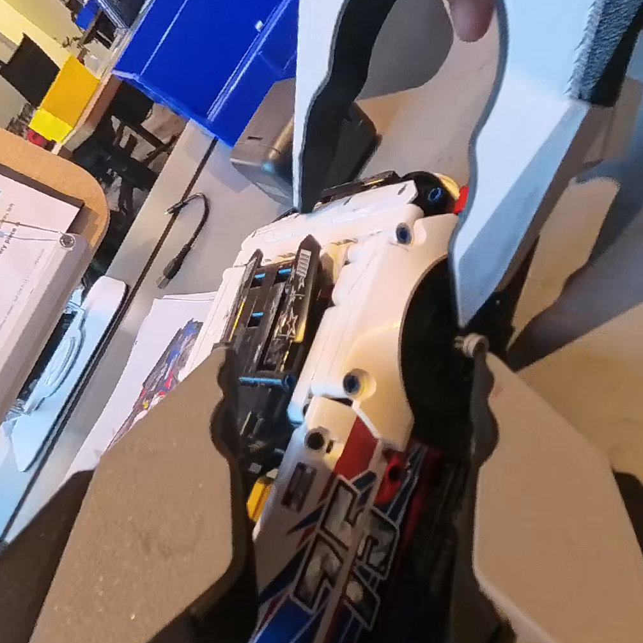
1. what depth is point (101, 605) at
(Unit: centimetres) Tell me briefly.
Point (101, 605) sits 6.5 cm from the camera.
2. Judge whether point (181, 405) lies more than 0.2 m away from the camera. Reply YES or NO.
NO
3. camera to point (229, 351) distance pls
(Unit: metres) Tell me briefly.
Measured from the camera, point (229, 351) is 0.130 m away.
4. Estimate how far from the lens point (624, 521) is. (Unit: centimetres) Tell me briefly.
The camera sees point (624, 521) at a depth of 7.3 cm.
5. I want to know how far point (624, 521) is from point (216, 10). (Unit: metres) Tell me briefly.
Point (624, 521) and point (216, 10) sit about 0.690 m from each other.
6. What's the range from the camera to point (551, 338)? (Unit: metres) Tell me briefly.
Point (551, 338) appears at a camera distance of 0.159 m.
